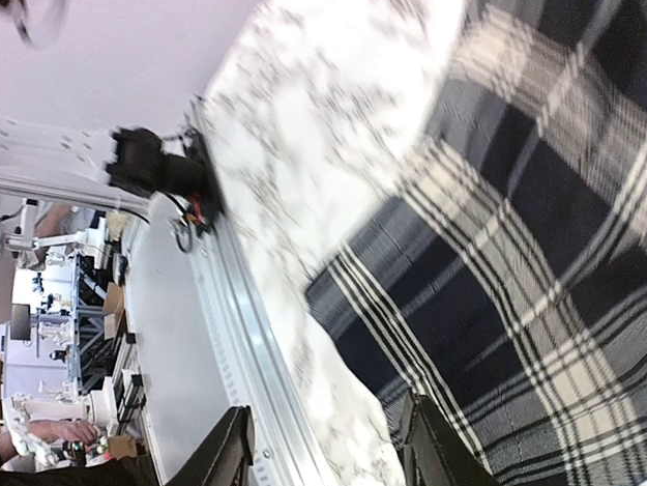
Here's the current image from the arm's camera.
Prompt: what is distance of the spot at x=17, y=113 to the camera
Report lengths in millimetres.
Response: 486 mm.

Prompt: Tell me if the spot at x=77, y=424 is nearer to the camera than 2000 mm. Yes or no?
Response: Yes.

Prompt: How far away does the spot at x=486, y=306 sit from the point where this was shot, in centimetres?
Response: 16.7 cm.

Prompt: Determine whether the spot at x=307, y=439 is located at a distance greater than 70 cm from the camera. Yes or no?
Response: No.

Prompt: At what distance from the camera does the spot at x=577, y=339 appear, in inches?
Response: 5.0 in.

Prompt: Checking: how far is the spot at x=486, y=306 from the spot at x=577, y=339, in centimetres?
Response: 5.1 cm.

